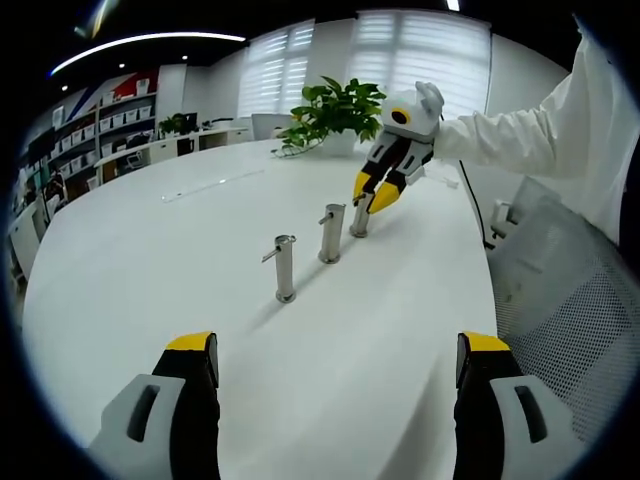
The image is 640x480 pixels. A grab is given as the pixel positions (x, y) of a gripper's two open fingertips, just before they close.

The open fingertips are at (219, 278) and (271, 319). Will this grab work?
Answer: No

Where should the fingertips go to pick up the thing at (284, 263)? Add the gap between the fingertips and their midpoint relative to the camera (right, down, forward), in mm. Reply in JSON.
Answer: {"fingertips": [[258, 255], [309, 287]], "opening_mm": 59, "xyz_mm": [-44, 22, 172]}

